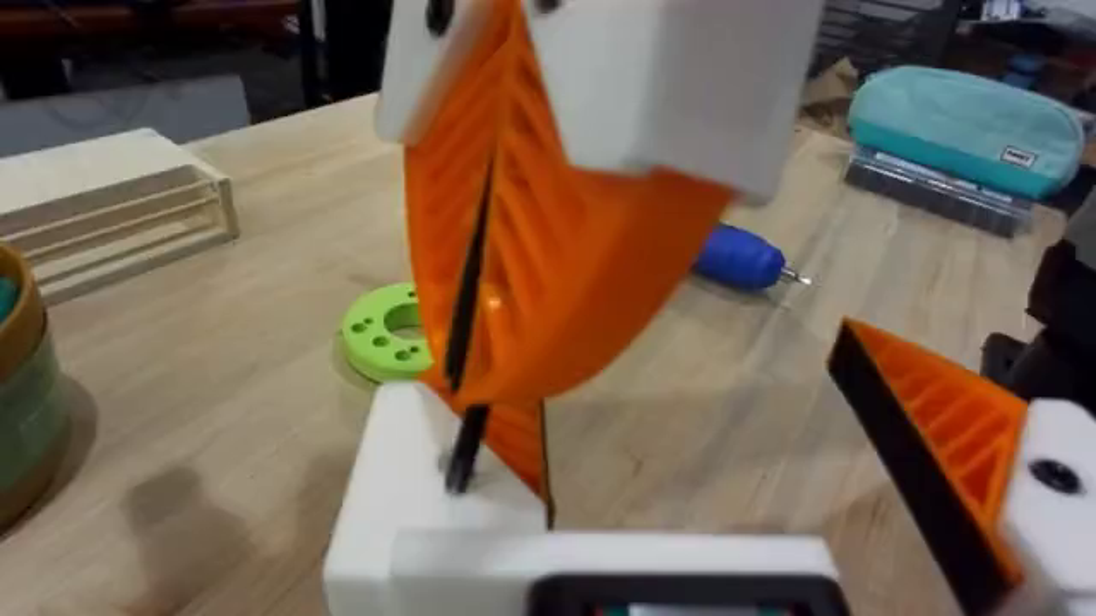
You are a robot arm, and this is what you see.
The 3D distance between the teal case at pixel (x=946, y=118) and the screw at pixel (x=1055, y=476) comes to 78.5cm.
The true width of the teal case is 12.4cm.
Checking the teal case against the bucket, the one with less depth is the bucket.
